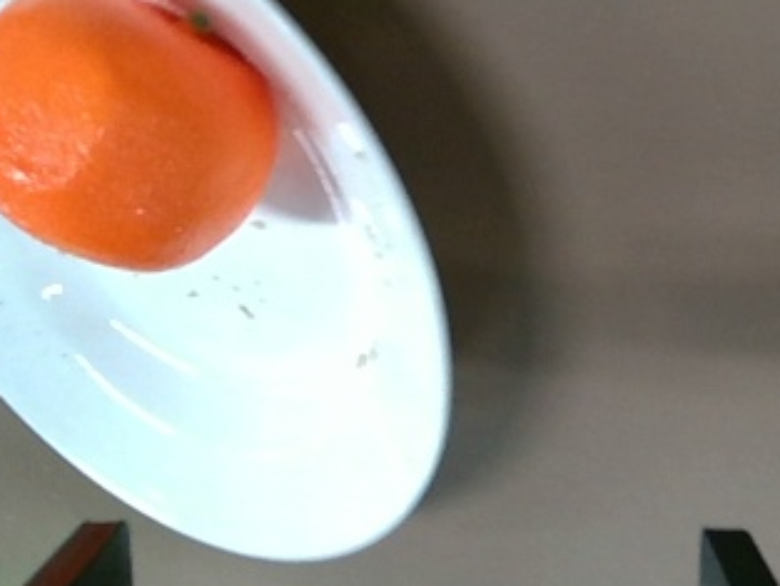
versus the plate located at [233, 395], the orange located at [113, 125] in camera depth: closer
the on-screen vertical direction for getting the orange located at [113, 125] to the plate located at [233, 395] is down
